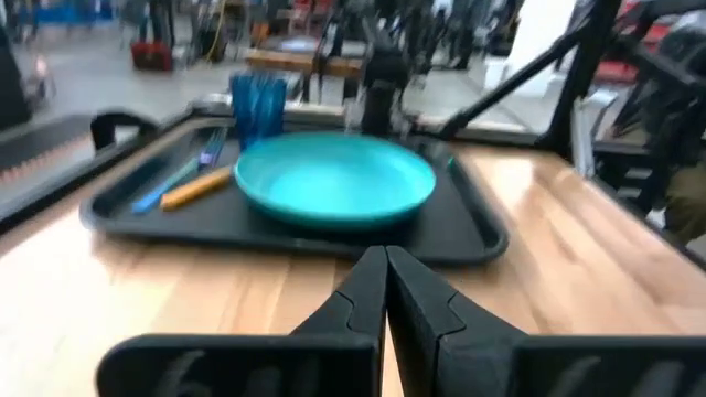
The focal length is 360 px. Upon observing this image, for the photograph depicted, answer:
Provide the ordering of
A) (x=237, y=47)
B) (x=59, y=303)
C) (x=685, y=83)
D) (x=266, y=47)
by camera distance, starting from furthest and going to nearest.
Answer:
1. (x=237, y=47)
2. (x=266, y=47)
3. (x=685, y=83)
4. (x=59, y=303)

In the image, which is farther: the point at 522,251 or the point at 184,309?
the point at 522,251

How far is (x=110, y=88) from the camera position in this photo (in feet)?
12.995

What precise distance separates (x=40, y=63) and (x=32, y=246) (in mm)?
5301

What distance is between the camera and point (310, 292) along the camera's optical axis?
1.028ft

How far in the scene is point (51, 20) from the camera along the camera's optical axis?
17.096 feet

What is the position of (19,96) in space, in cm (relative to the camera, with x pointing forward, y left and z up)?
(290.1, 275.5, 86.1)

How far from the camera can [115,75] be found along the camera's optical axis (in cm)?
446.0

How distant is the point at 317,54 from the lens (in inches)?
64.31

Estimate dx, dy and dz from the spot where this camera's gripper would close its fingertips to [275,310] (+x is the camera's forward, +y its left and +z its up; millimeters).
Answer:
(182, 76, -70)

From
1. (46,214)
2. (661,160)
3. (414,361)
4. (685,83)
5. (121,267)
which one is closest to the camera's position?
(414,361)

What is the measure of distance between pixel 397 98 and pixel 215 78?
15.732 ft

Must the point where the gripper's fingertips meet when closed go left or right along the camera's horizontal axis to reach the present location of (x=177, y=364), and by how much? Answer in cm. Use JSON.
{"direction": "left", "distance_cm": 2.8}

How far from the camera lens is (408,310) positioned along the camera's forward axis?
7.7 centimetres

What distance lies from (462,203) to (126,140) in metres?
0.504

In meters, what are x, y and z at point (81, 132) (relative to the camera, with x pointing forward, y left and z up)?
(2.881, 2.236, 0.559)

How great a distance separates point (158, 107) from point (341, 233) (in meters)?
3.835

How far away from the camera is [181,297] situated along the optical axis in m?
0.294

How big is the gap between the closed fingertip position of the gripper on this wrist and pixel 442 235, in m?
0.313

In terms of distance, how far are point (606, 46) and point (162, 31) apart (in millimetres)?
6020

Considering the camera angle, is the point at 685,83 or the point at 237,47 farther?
the point at 237,47

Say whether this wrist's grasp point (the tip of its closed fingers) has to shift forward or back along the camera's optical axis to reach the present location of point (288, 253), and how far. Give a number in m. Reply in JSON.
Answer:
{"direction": "forward", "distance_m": 0.248}

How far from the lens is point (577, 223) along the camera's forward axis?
1.530 ft

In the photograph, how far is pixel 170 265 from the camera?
32.6cm

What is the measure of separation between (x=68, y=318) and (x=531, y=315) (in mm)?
373

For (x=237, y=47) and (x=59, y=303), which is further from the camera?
(x=237, y=47)

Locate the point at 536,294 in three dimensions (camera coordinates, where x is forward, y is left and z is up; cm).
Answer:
(33.7, -17.2, -8.9)
